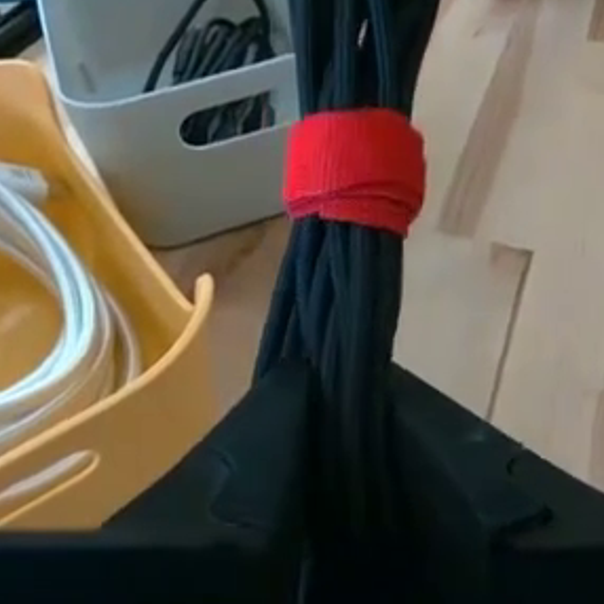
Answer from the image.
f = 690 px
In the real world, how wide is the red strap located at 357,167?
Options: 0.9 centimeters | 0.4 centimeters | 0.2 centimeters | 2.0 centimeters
2.0 centimeters
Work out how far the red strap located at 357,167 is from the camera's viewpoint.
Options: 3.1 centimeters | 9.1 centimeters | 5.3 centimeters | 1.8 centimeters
9.1 centimeters
